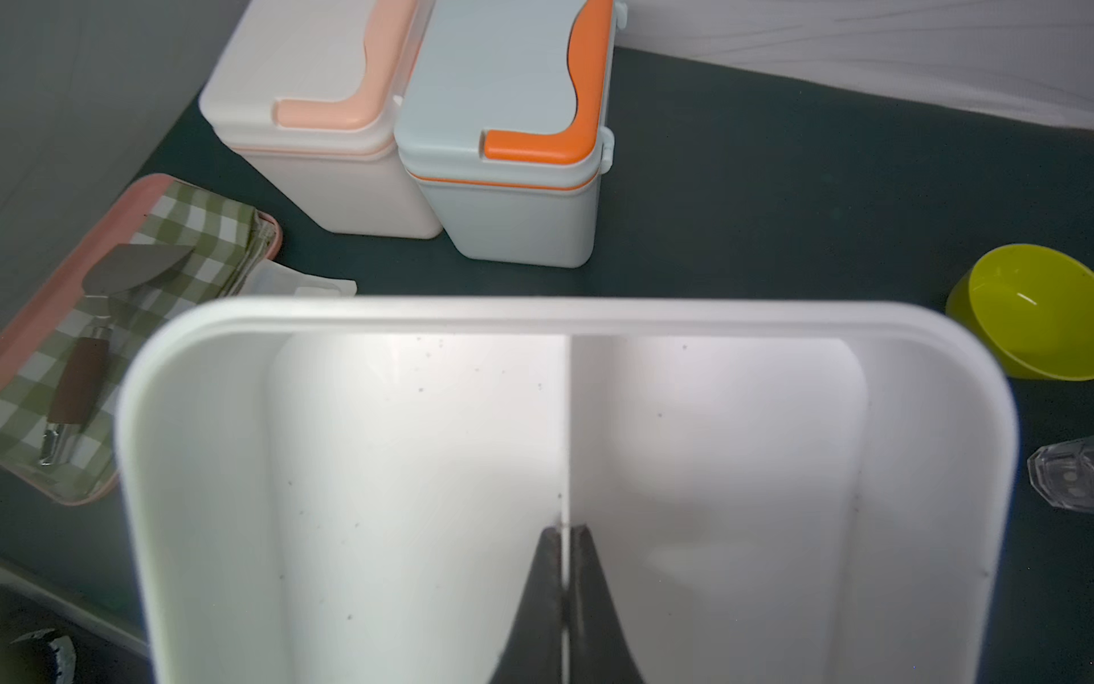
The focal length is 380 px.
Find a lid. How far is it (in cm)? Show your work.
Position in the image: (298, 93)
Edge pixels: (212, 76), (407, 76)
Apparent size = 407 - 212 = 195 px
True size ~ 15.9 cm
Depth = focal length * true size / apparent size = 380 * 15.9 / 195 = 31.0 cm
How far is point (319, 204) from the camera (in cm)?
37.0
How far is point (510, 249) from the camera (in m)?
0.38
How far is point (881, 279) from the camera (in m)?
0.39
